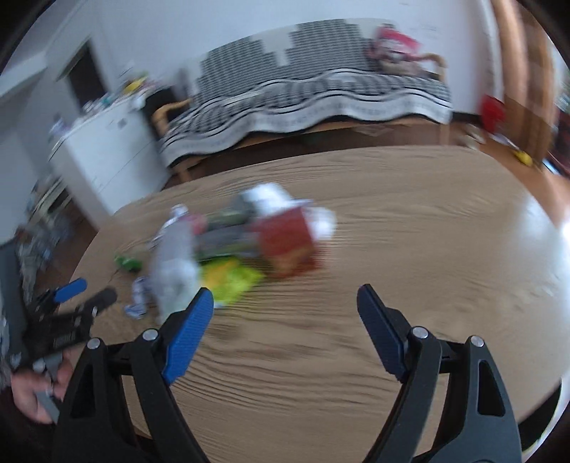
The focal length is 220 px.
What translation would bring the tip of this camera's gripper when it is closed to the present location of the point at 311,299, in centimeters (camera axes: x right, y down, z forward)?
(2.7, 3.7, 10.4)

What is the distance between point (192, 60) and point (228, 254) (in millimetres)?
1743

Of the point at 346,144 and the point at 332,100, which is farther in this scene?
the point at 346,144

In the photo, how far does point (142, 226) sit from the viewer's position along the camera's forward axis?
449mm

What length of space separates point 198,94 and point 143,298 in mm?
1605

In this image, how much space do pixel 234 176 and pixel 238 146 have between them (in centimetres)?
68.0

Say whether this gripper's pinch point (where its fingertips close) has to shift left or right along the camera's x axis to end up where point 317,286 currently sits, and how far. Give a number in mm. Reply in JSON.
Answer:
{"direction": "right", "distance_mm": 35}

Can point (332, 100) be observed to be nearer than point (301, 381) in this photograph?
No

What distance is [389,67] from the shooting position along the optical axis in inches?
36.70

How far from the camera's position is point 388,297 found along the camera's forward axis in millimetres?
209

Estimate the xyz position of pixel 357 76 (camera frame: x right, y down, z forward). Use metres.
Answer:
(0.381, -0.834, 0.902)

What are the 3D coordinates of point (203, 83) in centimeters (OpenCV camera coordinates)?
(-61.1, -110.6, 125.5)

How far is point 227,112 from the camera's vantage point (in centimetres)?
97.9

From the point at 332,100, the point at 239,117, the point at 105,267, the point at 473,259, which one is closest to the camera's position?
the point at 473,259

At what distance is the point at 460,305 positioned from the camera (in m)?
0.172

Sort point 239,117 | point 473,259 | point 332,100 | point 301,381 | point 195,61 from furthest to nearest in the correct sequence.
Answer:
point 195,61 > point 239,117 > point 332,100 > point 473,259 > point 301,381

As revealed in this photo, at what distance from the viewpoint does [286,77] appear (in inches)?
46.79

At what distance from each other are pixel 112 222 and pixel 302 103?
921mm

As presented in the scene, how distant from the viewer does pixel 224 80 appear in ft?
4.053

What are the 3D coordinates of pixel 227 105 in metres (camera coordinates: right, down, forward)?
(-0.318, -0.698, 1.021)

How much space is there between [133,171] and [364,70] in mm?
1785

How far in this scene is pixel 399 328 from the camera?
0.245 ft

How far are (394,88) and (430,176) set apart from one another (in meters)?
0.783

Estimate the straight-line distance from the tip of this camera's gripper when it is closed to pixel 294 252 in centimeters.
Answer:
9.6

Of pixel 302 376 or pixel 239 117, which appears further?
pixel 239 117

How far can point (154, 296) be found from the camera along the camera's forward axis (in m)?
0.289

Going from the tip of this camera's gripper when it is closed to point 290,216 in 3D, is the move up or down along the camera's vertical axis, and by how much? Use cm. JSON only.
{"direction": "up", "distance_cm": 5.2}
